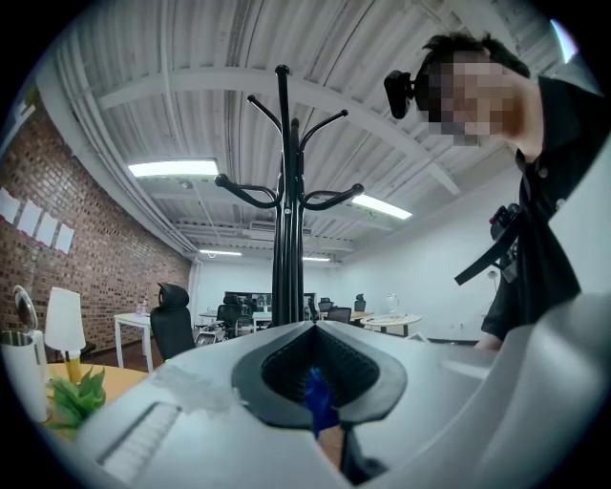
Query: From this vantage point, how far off is the spot at (420, 217) in m?
Result: 2.58 m
Query: From this vantage point, how far off is the spot at (434, 297) in m?
Result: 2.22 m
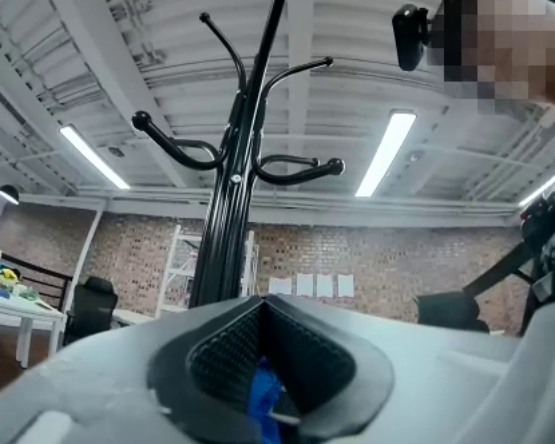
Query: From this vantage point, how far off is the spot at (261, 276) in m?
Result: 2.75 m
Query: From this vantage point, how far off is the spot at (412, 167) in m?
Result: 2.42 m
